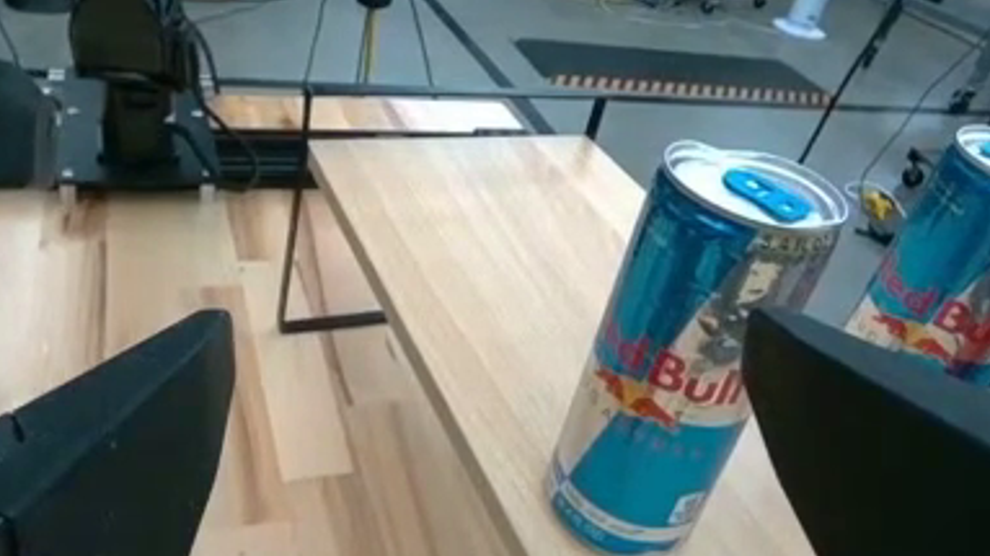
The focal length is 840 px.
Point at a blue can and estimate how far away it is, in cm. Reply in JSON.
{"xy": [699, 358], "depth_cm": 23.8}
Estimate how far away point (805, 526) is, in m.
0.094
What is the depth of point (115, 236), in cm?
62.6
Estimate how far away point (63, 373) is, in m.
0.502
